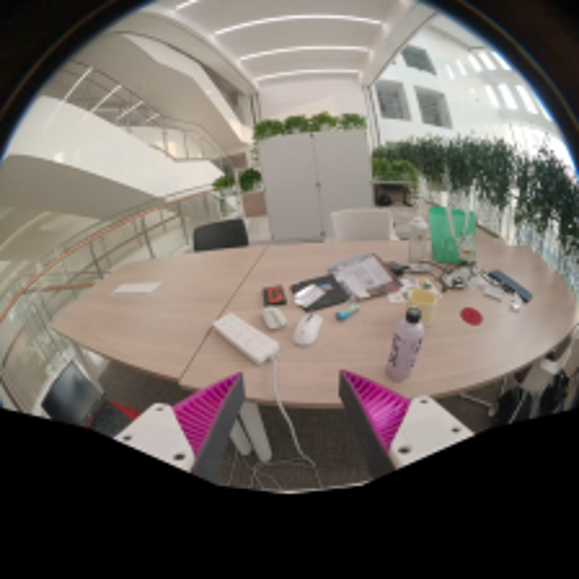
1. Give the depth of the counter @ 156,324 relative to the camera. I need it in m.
0.749
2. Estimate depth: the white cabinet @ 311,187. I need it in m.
2.978
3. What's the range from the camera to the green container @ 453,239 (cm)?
82.3
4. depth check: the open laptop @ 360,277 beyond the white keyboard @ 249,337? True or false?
true
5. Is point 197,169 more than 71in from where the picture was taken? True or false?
true
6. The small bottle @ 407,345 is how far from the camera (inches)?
15.2
